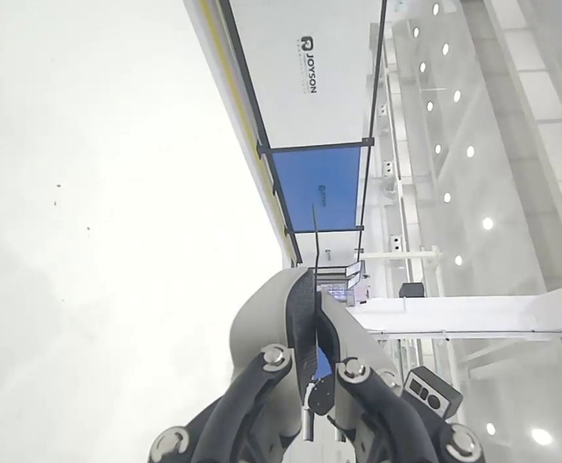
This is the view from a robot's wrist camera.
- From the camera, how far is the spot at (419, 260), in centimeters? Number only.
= 582.9
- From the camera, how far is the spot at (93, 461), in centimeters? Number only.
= 18.1
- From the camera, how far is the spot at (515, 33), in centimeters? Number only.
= 460.0
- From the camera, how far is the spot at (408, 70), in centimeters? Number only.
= 728.7
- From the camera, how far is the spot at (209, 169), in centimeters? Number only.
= 41.6
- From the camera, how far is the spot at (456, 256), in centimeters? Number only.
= 529.5
